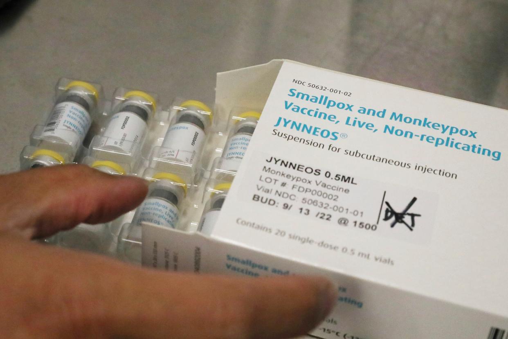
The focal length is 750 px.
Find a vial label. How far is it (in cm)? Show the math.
Position in the image: (68, 123)
Opposite edges: (44, 126), (91, 120)
Size in the image = √((91 - 44)² + (126 - 120)²) = 47 px
Real size ≈ 1.9 cm
Depth = focal length × real size / size in the image = 750 × 1.9 / 47 = 30.3 cm
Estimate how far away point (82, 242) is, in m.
0.280
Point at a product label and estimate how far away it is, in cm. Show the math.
Position in the image: (339, 200)
Opposite edges: (241, 182), (432, 221)
Size in the image = √((432 - 241)² + (221 - 182)²) = 195 px
Real size ≈ 6.4 cm
Depth = focal length × real size / size in the image = 750 × 6.4 / 195 = 24.6 cm
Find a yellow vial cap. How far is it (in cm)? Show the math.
Position in the image: (171, 179)
Opposite edges: (155, 173), (186, 185)
Size in the image = √((186 - 155)² + (185 - 173)²) = 33 px
Real size ≈ 1.3 cm
Depth = focal length × real size / size in the image = 750 × 1.3 / 33 = 29.5 cm
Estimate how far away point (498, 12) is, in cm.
40.4
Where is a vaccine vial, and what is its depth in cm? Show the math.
Position in the image: (152, 214)
Opposite edges: (121, 258), (178, 176)
Size in the image = √((178 - 121)² + (258 - 176)²) = 100 px
Real size ≈ 3.7 cm
Depth = focal length × real size / size in the image = 750 × 3.7 / 100 = 27.8 cm
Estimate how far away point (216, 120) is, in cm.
30.9
